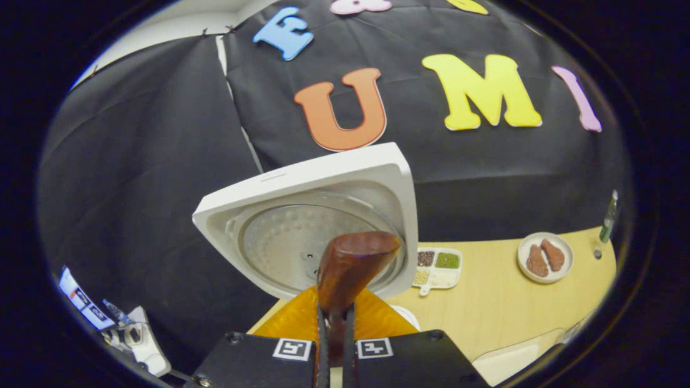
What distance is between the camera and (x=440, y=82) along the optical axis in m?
0.49

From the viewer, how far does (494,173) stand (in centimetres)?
51.0

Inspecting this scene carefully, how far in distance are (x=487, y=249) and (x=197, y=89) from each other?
1.22 metres

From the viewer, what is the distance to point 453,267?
1.492ft

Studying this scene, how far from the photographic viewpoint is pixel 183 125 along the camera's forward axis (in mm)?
559

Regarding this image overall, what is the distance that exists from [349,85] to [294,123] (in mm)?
243

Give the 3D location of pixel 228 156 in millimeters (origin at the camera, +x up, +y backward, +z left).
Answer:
(160, -619, 412)

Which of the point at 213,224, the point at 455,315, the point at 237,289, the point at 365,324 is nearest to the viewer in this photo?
the point at 365,324

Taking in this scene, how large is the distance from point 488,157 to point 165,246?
1427mm

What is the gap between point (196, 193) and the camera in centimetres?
63.5

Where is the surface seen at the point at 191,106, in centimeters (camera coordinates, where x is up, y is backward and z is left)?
(41.2, -54.3, 59.4)

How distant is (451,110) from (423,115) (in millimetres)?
98

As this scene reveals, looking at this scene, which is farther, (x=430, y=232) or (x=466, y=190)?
(x=430, y=232)

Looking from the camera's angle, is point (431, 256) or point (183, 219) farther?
point (183, 219)

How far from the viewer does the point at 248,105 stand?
59.1 centimetres

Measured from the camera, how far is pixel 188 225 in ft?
2.18

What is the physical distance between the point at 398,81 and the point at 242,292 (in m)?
1.19

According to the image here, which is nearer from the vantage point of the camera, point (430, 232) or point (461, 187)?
point (461, 187)

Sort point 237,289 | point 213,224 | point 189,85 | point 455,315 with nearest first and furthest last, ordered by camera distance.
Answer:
point 213,224
point 455,315
point 189,85
point 237,289

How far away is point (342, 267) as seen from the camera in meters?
0.08

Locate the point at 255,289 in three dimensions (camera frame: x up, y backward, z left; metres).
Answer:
(-0.504, -0.777, 0.416)

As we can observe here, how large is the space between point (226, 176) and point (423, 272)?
2.410 feet

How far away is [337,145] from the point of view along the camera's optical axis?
66.6 cm
